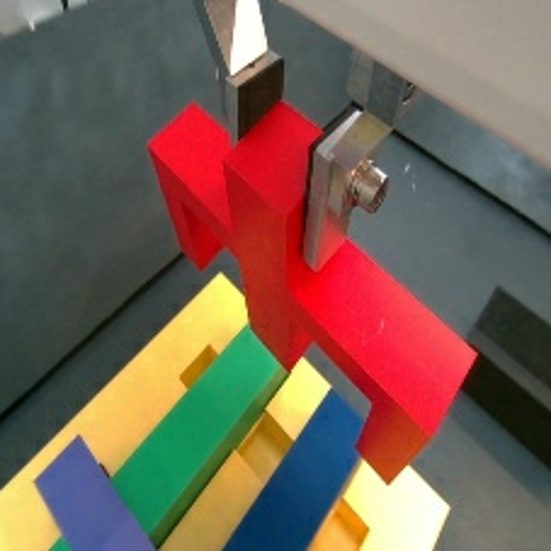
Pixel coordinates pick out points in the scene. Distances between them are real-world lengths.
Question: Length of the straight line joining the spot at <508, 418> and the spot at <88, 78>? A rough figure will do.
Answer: About 460 millimetres.

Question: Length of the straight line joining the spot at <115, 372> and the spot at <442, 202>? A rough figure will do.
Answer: About 426 millimetres.

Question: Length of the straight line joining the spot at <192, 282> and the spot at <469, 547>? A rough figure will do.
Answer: About 310 millimetres.

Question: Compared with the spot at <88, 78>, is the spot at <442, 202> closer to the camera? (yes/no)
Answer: No.

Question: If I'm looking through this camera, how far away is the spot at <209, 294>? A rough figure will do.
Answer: About 336 millimetres.

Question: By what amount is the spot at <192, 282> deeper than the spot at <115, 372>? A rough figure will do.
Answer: About 59 millimetres.

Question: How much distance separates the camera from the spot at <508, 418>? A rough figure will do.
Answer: About 347 millimetres.

